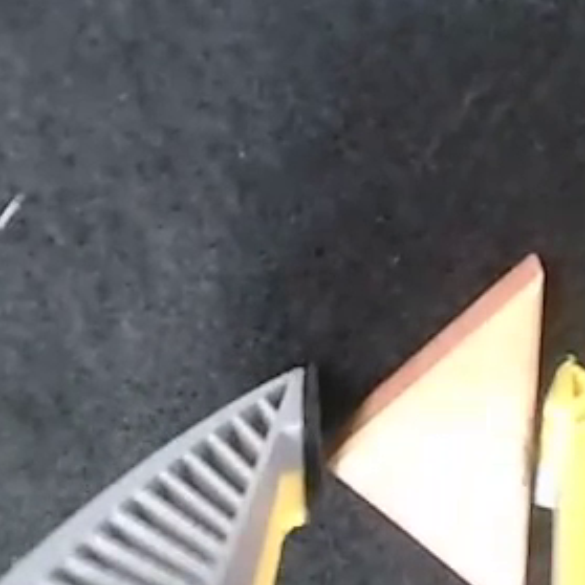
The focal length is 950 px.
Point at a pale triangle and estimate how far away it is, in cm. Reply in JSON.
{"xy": [449, 458], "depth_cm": 11.2}
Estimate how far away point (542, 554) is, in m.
0.122
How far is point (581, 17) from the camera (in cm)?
9.4
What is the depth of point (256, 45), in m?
0.096
